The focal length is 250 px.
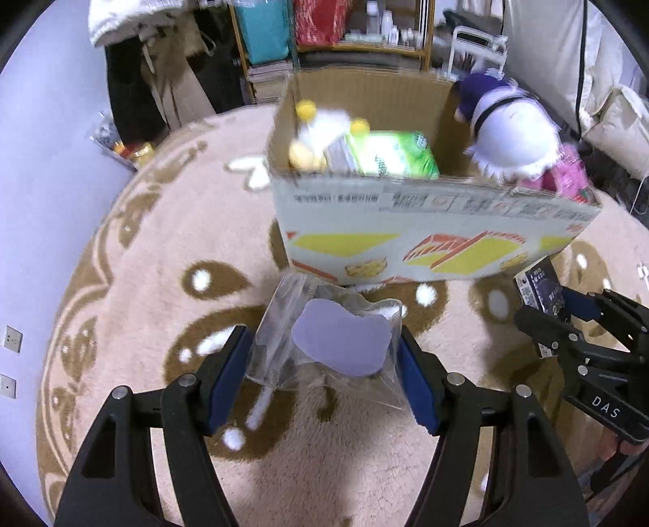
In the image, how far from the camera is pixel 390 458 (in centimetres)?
12.7

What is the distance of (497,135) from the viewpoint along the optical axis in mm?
117

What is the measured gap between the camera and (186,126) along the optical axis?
39.2 centimetres

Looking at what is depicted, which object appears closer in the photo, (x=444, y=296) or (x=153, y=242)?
(x=444, y=296)

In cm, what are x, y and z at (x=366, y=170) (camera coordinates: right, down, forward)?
(2.3, -4.8, 11.9)

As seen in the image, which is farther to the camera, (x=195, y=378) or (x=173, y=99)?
(x=173, y=99)

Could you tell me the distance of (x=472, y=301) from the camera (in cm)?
17.6

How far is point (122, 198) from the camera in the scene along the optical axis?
29.8 centimetres

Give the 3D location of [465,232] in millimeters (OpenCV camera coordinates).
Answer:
(81, -18, 124)

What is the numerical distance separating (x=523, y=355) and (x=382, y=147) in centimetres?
20.1

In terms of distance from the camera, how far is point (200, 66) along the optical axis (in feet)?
2.150

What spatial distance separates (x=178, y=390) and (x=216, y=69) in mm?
1111

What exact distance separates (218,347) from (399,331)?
0.426ft

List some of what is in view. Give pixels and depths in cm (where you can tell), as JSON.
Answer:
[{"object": "wall", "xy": [33, 162]}, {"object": "wooden shelf", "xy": [365, 45]}, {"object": "cardboard box", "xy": [406, 227], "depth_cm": 12.0}, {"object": "green tissue pack", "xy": [390, 154], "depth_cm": 12.6}]

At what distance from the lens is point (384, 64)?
0.699 metres

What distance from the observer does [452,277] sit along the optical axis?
17.9 cm

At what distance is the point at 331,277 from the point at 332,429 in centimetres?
10.6

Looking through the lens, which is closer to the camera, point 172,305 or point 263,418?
point 263,418
